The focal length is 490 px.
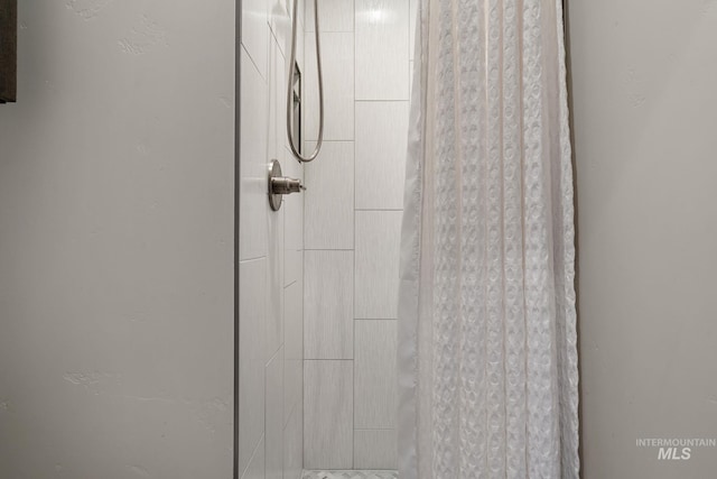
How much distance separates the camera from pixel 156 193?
0.83 metres

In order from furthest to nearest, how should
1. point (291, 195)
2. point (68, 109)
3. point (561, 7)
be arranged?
point (291, 195)
point (561, 7)
point (68, 109)

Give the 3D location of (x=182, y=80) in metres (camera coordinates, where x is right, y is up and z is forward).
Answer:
(-0.30, 0.27, 0.83)

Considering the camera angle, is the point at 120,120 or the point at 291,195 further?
the point at 291,195

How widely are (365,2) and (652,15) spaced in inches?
48.0

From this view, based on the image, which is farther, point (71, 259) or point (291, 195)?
point (291, 195)

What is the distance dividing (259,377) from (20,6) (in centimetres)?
79

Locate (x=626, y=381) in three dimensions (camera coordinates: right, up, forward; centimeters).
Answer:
(45, -24, 81)

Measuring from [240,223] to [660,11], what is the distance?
0.73 metres

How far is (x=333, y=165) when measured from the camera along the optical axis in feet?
5.80

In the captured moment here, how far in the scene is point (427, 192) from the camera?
98cm

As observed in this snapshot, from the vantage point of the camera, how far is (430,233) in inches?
38.2

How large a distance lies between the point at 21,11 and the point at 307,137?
1.01m

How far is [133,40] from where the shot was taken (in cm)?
83

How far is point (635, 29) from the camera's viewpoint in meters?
0.78

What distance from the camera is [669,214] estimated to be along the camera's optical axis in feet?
2.30

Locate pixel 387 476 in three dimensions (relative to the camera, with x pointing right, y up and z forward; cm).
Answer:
(10, -82, 170)

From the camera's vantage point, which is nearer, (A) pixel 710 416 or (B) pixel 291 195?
(A) pixel 710 416

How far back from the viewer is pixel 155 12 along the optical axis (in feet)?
2.72

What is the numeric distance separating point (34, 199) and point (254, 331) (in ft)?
1.48

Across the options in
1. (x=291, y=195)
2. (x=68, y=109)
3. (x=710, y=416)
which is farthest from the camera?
(x=291, y=195)

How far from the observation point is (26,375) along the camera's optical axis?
825 millimetres

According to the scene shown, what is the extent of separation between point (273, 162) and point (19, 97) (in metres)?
0.52
